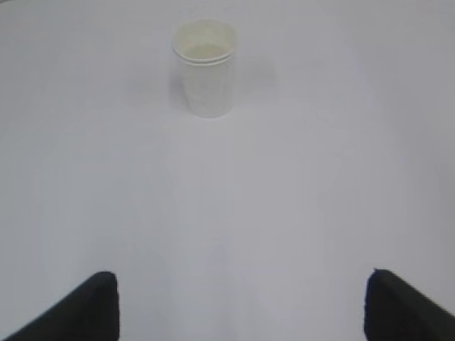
[request] Need to align with the cup at (205,67): what's my horizontal and vertical correction? I need it in millimeters. Tell me briefly.
[reply] About 31 mm to the left and 38 mm up.
[request] Forward gap along the tool axis between gripper tips and the cup at (205,67)? I need it in millimeters. Tell me briefly.
[reply] The cup at (205,67): 314 mm.
